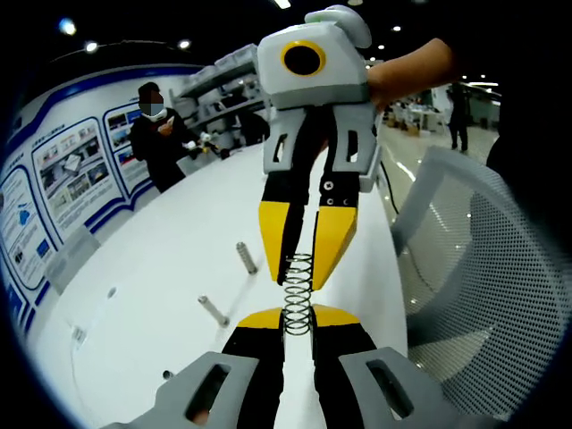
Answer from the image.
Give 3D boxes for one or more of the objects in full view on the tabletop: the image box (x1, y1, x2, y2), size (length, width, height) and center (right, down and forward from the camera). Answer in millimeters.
- silver metal cylinder: [198, 296, 230, 327]; [16, 7, 57]; [-87, 121, 199] mm

